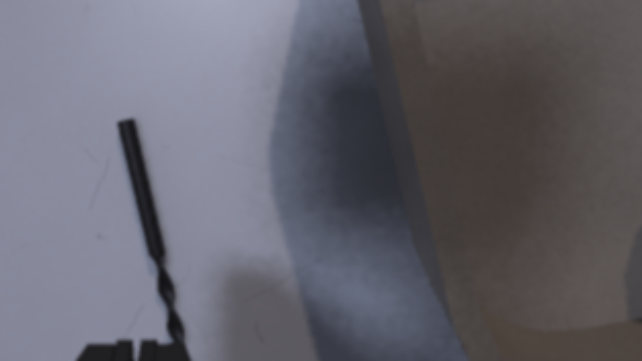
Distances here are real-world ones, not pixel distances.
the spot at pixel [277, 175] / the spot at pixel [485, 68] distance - 4.2 cm
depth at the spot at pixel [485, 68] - 13.3 cm
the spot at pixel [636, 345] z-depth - 13.3 cm
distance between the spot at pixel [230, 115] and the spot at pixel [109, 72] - 2.6 cm
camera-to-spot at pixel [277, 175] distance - 13.9 cm
